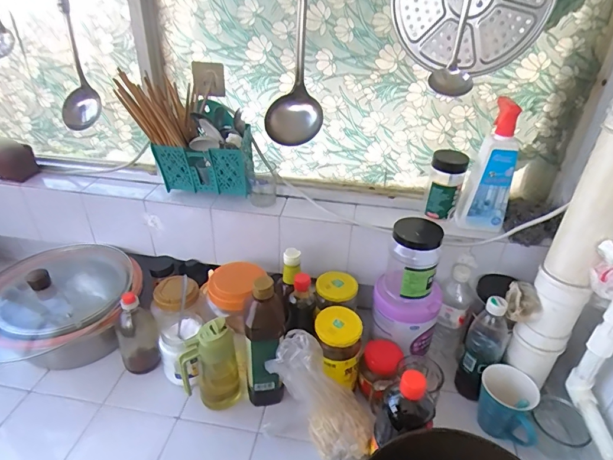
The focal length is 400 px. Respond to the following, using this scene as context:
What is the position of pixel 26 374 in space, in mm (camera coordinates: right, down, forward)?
(-560, 290, 804)

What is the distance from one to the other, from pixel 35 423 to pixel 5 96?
705 millimetres

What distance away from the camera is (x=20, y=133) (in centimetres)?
97.4

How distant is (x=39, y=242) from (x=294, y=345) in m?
0.752

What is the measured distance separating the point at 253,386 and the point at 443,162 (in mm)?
532

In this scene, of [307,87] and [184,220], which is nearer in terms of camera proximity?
[307,87]

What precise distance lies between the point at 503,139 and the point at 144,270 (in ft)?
2.534

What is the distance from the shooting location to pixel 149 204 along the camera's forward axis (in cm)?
86.0

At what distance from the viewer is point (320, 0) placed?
2.284ft

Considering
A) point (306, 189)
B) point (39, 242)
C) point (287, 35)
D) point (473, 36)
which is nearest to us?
point (473, 36)

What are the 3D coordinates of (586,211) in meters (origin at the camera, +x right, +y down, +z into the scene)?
(0.392, -0.026, 0.560)

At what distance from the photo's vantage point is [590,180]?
551mm

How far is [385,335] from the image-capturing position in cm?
78.5

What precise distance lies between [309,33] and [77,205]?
2.117ft

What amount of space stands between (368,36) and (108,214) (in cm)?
69.9

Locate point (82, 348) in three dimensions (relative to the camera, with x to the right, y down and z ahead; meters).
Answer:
(-0.459, 0.243, 0.822)

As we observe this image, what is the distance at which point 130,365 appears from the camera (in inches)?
31.76

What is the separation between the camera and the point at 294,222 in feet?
2.732

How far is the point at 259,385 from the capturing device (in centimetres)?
73.2

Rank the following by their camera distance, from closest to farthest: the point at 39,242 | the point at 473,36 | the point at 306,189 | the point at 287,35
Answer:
the point at 473,36 → the point at 287,35 → the point at 306,189 → the point at 39,242

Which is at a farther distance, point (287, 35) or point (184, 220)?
point (184, 220)

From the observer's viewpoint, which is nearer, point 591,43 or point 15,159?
point 591,43

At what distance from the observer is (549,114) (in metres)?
0.735
